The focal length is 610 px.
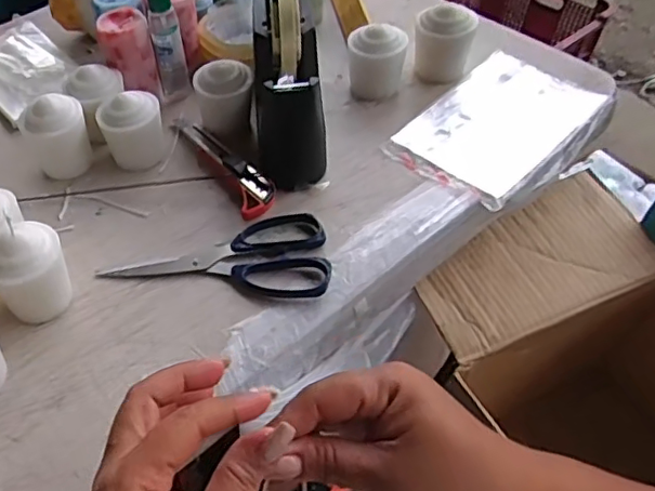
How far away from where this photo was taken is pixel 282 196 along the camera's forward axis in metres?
0.543

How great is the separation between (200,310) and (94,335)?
82 millimetres

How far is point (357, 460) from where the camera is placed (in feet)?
0.919

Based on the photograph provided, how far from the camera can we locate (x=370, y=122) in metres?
0.618

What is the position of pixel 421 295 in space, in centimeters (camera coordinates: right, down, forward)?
(8.6, 4.7, 60.0)

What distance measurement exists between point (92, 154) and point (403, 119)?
12.19 inches

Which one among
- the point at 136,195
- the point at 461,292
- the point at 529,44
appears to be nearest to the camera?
the point at 136,195

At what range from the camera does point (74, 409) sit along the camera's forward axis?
39.8 centimetres

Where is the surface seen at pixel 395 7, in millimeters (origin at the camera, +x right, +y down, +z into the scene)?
(81, -294, 766)

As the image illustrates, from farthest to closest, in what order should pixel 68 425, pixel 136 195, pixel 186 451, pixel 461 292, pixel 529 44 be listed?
pixel 529 44
pixel 461 292
pixel 136 195
pixel 68 425
pixel 186 451

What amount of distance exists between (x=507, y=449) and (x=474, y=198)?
281mm

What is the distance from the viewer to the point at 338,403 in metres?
0.286

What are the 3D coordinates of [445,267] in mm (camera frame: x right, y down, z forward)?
(111, 21, 619)

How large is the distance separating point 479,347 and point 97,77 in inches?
17.00

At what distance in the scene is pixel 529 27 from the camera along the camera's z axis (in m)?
1.856

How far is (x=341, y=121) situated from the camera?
61.8 centimetres

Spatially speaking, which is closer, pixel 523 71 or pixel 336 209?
pixel 336 209

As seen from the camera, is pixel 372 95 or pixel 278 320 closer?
pixel 278 320

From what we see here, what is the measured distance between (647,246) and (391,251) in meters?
0.304

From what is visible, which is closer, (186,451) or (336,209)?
(186,451)

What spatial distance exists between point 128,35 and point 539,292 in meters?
0.461

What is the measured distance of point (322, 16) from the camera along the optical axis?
2.398 feet

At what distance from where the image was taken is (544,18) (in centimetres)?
181.4
